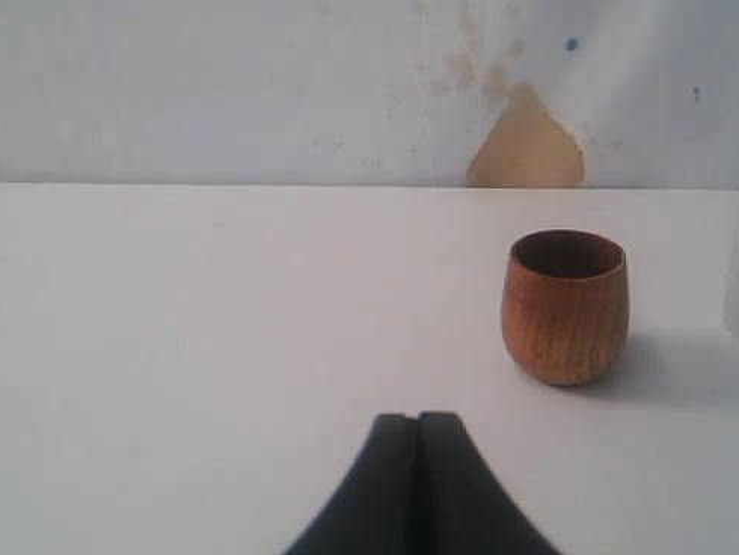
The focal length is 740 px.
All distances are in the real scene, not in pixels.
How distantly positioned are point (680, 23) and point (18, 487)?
601 mm

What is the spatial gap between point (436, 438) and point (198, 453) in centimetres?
33.6

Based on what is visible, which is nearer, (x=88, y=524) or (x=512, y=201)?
(x=88, y=524)

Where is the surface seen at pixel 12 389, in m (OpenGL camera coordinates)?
(-0.221, -0.069, -0.478)

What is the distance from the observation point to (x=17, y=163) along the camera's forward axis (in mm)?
796

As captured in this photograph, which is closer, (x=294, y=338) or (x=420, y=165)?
(x=294, y=338)

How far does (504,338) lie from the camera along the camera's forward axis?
0.453 m

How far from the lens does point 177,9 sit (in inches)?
27.13

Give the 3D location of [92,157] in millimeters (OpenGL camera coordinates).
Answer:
(-284, 124, -779)

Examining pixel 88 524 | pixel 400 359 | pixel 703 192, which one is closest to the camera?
pixel 88 524

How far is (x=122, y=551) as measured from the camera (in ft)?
1.182

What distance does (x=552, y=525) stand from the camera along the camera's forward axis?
0.355 metres

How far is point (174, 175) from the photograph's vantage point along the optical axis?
0.775 meters

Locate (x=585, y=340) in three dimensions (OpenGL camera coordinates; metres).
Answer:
(0.123, -0.036, -0.419)

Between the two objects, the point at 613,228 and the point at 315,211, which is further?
the point at 315,211

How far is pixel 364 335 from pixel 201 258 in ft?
0.615

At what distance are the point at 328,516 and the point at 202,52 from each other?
68.2 cm

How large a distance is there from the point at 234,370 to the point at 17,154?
1.490ft

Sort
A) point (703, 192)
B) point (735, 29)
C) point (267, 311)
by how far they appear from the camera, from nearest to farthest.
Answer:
point (267, 311) < point (735, 29) < point (703, 192)

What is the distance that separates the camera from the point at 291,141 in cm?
73.6

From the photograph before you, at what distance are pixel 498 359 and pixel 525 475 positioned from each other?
0.341 feet

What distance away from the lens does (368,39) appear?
675mm

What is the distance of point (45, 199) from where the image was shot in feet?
2.491
